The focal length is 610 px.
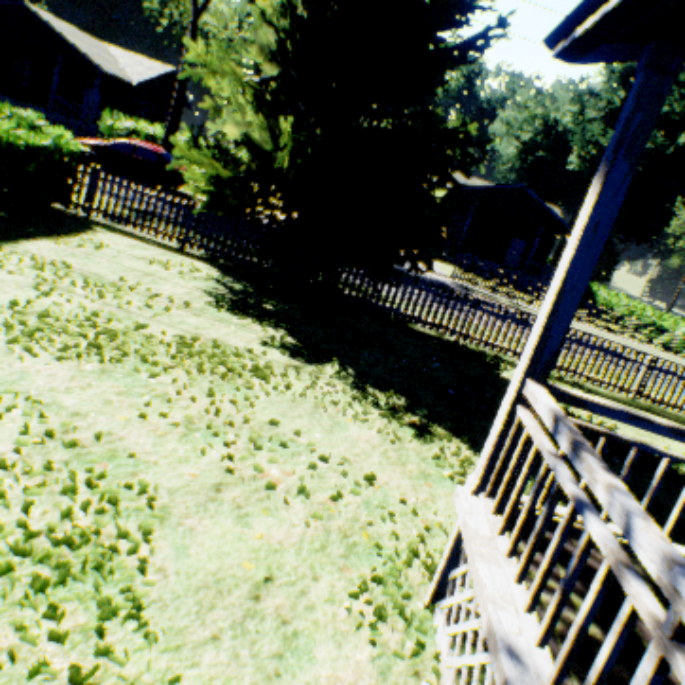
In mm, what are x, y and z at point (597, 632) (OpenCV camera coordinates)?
(1518, 1722, 3556)

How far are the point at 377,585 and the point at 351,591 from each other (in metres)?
0.30

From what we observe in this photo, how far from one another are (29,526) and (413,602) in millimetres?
2945

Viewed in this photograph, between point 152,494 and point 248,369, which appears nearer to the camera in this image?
point 152,494

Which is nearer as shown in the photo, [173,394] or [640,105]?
[640,105]

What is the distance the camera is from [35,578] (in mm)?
3917

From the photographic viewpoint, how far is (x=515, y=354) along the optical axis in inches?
625

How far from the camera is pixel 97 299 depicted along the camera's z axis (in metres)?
9.74

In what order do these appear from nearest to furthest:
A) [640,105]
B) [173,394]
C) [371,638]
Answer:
1. [640,105]
2. [371,638]
3. [173,394]

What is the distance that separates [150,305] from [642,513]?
29.3 ft

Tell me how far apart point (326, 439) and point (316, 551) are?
90.5 inches

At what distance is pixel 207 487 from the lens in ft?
18.4

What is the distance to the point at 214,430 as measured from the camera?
674 centimetres

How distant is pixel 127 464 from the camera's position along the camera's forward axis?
5575 millimetres

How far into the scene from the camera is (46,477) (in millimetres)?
5031

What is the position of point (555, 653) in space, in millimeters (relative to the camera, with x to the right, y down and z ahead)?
(1159, 1682, 3255)

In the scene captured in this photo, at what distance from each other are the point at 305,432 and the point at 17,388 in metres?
3.11

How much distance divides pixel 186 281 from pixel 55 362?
585 centimetres

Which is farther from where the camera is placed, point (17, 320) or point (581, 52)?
point (17, 320)

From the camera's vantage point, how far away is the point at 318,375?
9661 millimetres

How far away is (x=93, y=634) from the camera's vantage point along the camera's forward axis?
3730 millimetres

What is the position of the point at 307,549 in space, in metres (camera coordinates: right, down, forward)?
(-0.28, 1.75, 5.19)

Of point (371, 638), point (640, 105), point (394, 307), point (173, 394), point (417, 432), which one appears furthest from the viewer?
point (394, 307)
